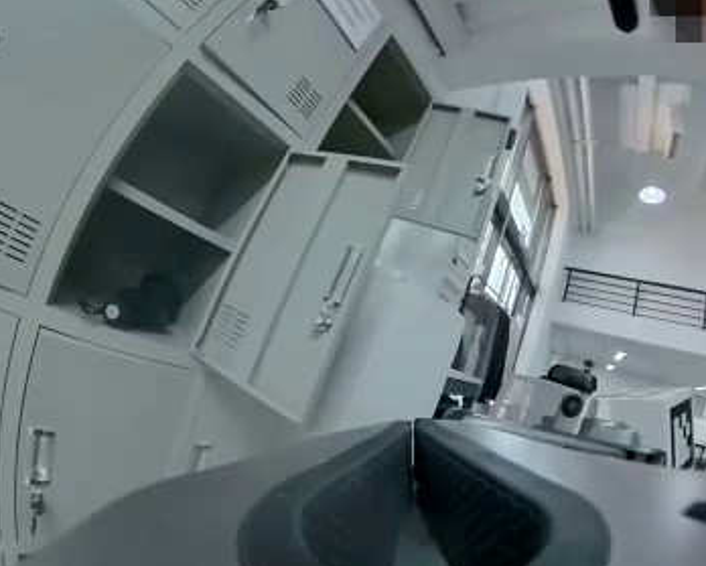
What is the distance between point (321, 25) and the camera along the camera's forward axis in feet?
1.770

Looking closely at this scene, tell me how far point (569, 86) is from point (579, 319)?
3.903m

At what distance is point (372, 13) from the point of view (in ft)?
2.021

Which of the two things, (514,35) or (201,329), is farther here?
(514,35)

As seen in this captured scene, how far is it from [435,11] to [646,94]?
3.782m

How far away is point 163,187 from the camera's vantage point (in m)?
0.775

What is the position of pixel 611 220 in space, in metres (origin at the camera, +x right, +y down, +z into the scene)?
(4.879, -1.239, 4.493)

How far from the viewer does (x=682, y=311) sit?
10.979ft

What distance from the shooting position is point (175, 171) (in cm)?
78.6

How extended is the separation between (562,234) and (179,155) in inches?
229.53

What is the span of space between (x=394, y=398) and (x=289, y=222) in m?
0.603

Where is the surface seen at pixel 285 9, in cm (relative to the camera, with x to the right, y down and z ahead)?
(-15.2, -52.0, 47.6)

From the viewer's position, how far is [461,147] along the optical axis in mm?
788

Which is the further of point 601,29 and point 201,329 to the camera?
point 601,29

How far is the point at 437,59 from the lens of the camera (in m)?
1.539

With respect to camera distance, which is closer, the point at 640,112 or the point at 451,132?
the point at 451,132

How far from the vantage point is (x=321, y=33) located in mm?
546
